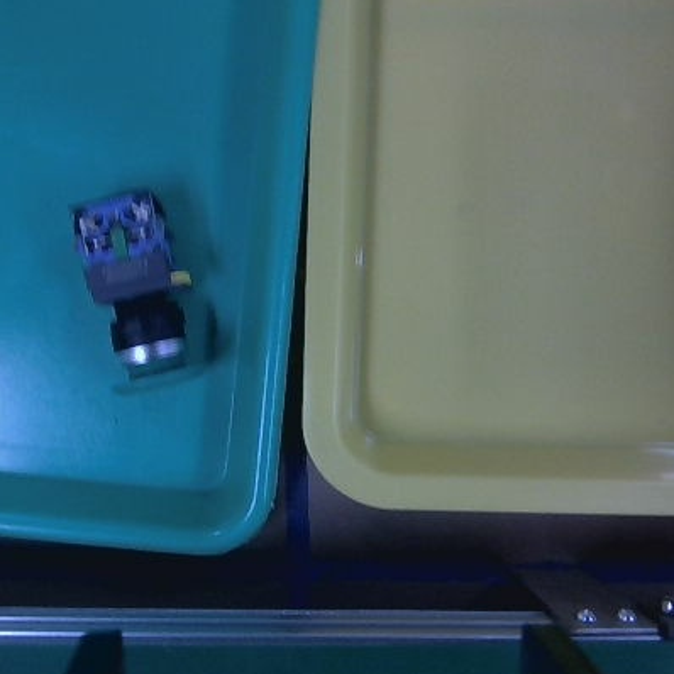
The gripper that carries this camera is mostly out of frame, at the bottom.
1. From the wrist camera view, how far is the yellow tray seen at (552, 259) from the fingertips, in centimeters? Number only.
22.5
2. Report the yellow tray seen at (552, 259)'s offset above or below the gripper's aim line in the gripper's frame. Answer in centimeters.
8.6 up
